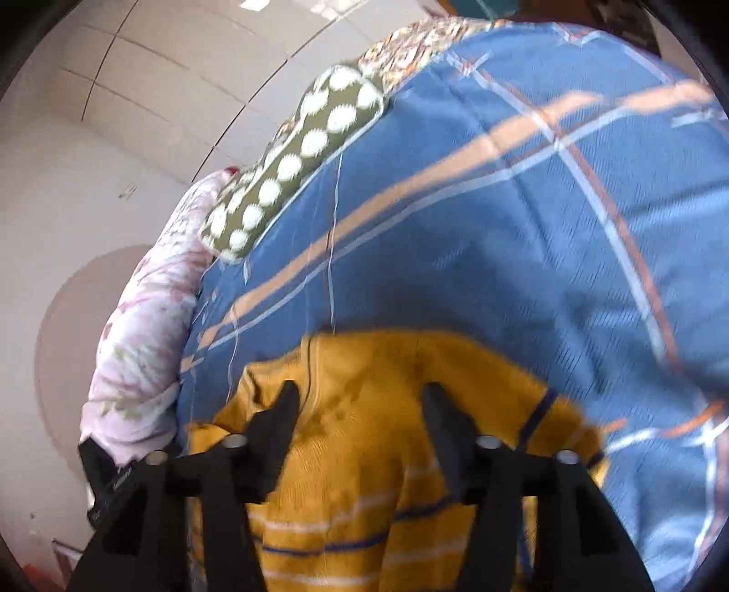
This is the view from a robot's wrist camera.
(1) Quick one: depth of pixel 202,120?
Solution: 4.4 ft.
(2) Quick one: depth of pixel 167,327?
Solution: 1.8 ft.
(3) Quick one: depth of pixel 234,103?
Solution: 4.3 ft.
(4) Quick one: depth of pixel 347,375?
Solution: 0.6 ft.
